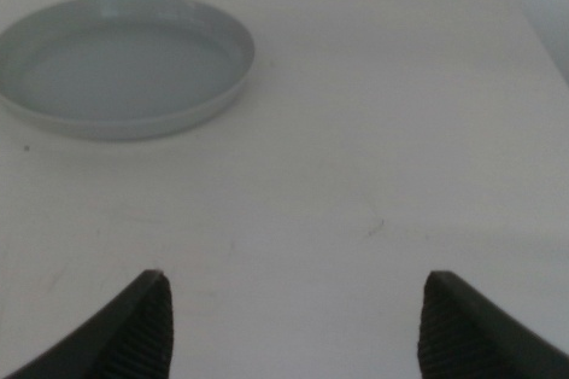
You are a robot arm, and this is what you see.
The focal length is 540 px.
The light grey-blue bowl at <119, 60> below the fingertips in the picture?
no
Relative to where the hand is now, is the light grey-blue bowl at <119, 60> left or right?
left
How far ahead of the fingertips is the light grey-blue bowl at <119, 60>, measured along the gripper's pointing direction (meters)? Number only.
0.312
